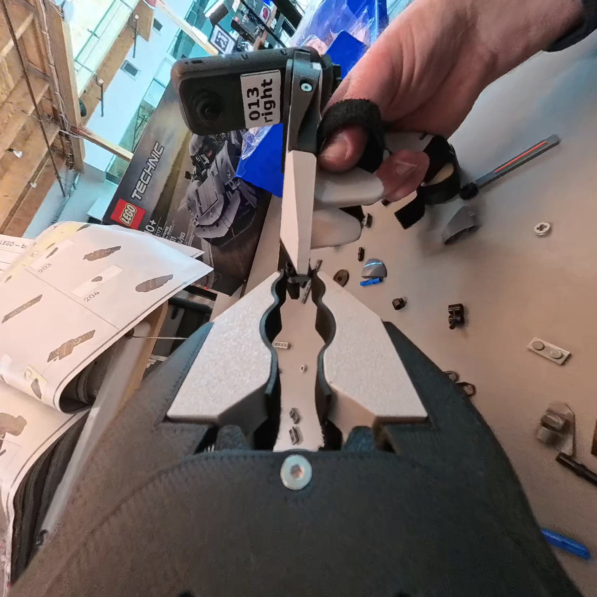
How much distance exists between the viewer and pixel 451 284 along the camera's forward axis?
197 mm

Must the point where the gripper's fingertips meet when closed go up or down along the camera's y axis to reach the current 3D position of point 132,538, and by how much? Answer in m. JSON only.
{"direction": "down", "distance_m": 0.055}

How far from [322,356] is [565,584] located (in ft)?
0.195

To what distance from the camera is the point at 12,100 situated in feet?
13.058

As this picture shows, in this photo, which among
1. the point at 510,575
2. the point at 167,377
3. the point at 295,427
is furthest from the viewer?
the point at 295,427

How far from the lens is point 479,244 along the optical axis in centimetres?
19.0

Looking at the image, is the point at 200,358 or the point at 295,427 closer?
the point at 200,358

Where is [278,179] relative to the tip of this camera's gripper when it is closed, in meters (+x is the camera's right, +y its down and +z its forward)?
(-0.040, -0.218, 0.340)

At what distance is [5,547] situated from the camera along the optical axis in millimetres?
210

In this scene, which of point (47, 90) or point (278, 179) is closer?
point (278, 179)

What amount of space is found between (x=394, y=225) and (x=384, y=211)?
0.091 ft

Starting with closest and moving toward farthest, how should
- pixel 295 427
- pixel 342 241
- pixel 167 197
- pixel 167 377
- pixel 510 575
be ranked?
pixel 510 575 → pixel 167 377 → pixel 342 241 → pixel 295 427 → pixel 167 197

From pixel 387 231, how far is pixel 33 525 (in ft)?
1.410

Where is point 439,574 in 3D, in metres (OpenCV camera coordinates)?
(0.021, 0.042, 0.038)

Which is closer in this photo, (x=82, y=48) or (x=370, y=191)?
(x=370, y=191)

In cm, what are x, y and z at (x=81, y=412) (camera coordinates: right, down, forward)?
(-21.6, 11.3, 24.9)

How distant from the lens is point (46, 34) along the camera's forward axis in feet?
11.350

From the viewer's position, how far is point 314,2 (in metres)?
0.411

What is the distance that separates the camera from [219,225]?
51.3cm

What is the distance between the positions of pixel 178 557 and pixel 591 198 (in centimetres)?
24.4

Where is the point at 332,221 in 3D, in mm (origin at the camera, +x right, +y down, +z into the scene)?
(25, -57, 186)

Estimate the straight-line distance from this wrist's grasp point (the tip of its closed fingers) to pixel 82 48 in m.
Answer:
7.071

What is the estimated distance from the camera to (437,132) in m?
0.180

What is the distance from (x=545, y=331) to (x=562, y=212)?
77 mm

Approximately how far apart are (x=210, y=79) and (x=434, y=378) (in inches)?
8.86

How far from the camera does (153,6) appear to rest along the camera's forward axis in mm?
4607

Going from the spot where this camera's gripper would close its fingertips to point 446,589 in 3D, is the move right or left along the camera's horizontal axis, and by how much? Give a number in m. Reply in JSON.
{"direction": "right", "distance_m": 0.021}
